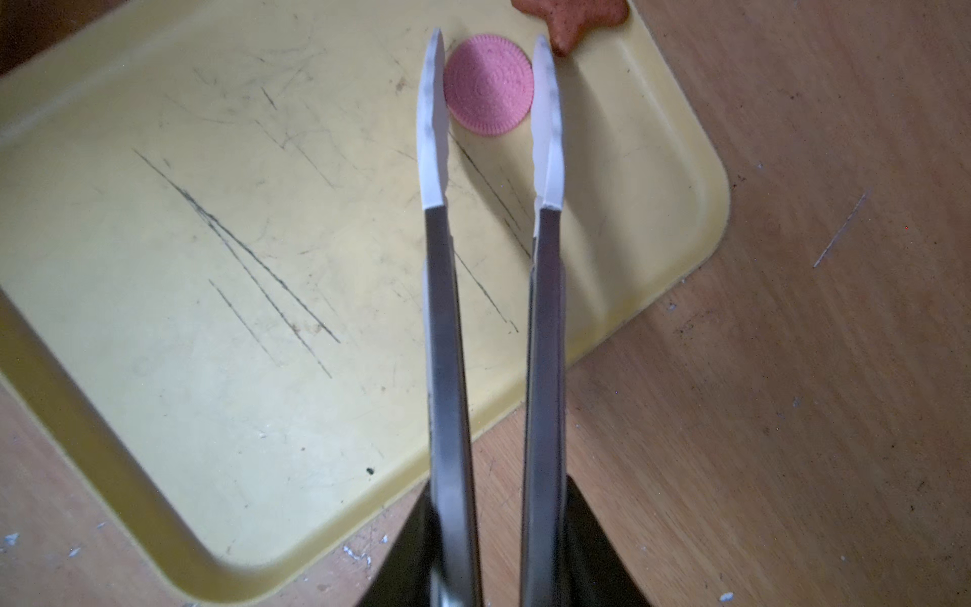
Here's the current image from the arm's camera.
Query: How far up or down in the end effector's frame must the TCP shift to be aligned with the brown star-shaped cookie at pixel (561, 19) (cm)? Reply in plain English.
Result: The up/down offset of the brown star-shaped cookie at pixel (561, 19) from the tool axis, in the gripper frame, is 12.5 centimetres up.
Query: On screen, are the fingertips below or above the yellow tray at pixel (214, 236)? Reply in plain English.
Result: In the picture, the fingertips are below the yellow tray at pixel (214, 236).
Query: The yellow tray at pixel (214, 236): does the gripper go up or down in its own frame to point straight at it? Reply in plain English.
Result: For pointing at the yellow tray at pixel (214, 236), the required vertical shift in the gripper's frame is up.
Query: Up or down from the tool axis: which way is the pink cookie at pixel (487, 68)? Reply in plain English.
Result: To aim directly at the pink cookie at pixel (487, 68), the end effector must shift, in its own frame, up.
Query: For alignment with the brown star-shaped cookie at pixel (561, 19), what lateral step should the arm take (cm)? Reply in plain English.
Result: Relative to the jaws, the side-to-side position of the brown star-shaped cookie at pixel (561, 19) is 3.0 centimetres to the right.
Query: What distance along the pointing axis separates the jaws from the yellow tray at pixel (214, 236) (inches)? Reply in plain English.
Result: For the fingertips to be even with the yellow tray at pixel (214, 236), the arm must advance 3.3 inches.
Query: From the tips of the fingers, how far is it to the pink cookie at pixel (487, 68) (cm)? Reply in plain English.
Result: The separation between the fingertips and the pink cookie at pixel (487, 68) measures 16.5 centimetres.
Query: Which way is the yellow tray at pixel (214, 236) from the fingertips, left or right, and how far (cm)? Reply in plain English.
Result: The left/right gap between the gripper fingers and the yellow tray at pixel (214, 236) measures 12.5 centimetres to the left.
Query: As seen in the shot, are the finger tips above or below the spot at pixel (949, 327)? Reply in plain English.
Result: The finger tips appear below the spot at pixel (949, 327) in the shot.
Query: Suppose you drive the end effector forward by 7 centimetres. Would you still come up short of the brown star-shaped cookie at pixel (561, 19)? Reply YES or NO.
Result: YES
